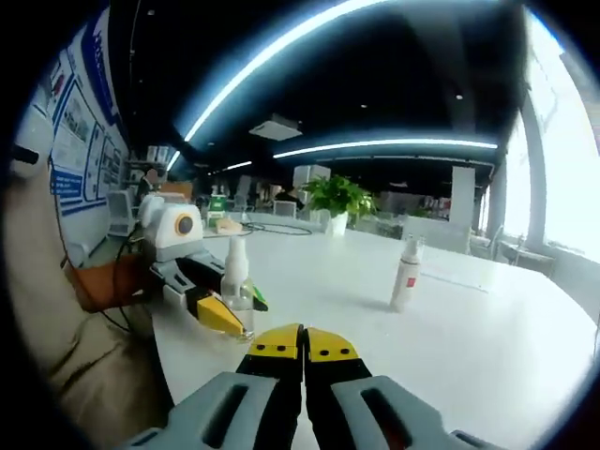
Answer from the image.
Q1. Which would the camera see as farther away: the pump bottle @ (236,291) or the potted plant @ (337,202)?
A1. The potted plant is further.

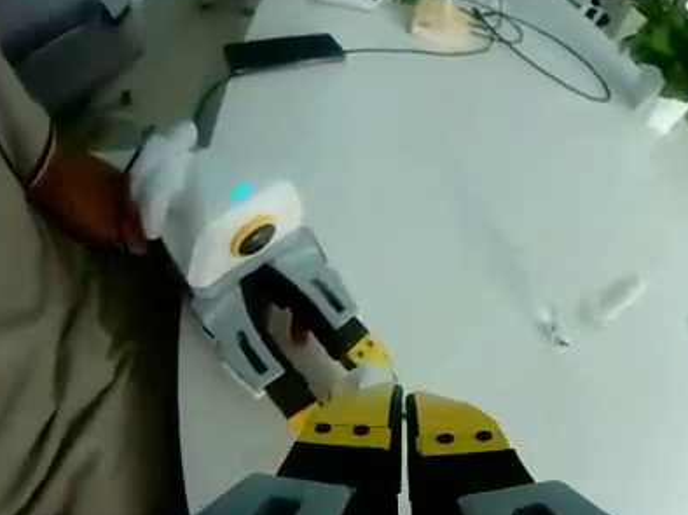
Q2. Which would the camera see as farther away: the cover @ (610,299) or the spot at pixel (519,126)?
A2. The spot at pixel (519,126) is further.

